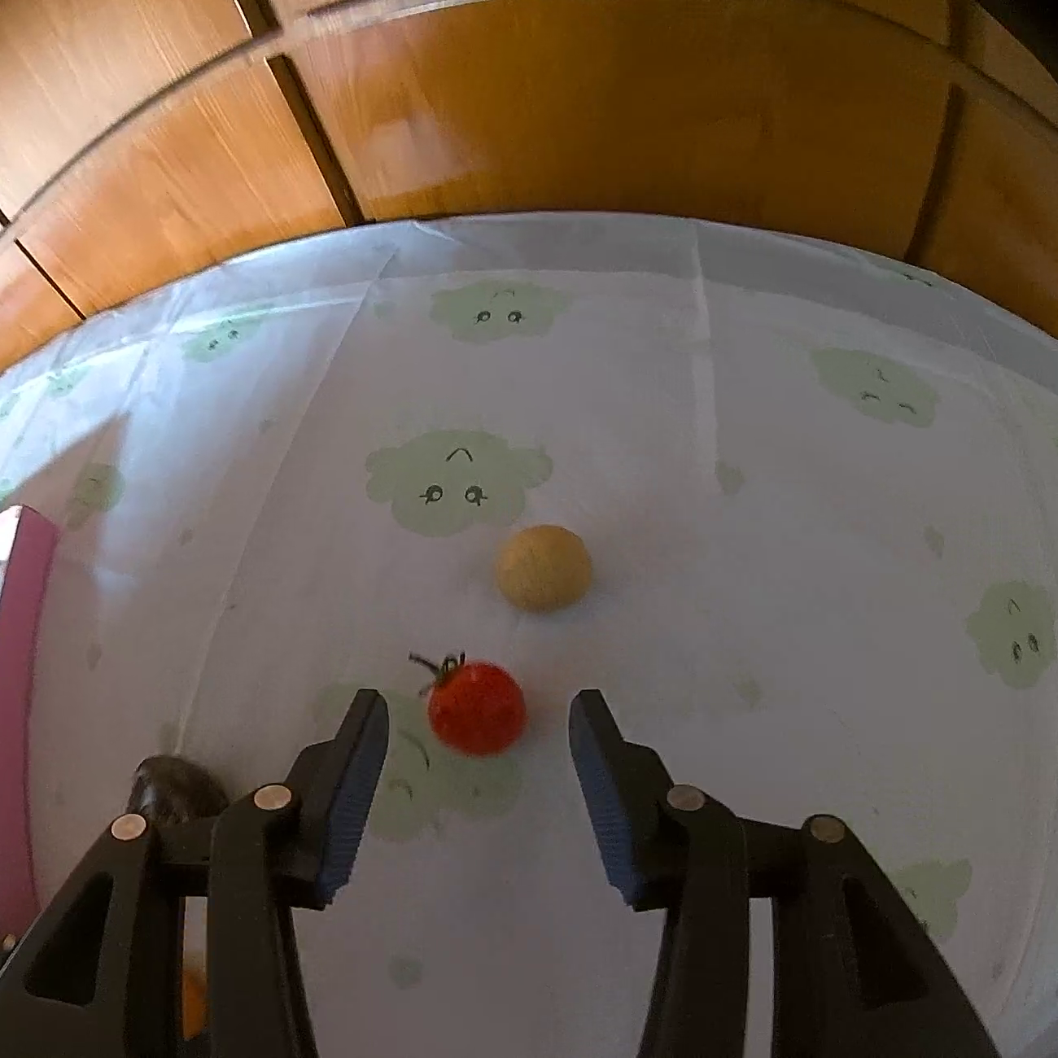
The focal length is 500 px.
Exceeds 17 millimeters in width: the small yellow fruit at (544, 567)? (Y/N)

Y

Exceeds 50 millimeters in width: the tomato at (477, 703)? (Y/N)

N

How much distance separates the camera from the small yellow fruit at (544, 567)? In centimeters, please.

13.4

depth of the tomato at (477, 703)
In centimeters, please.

12.3

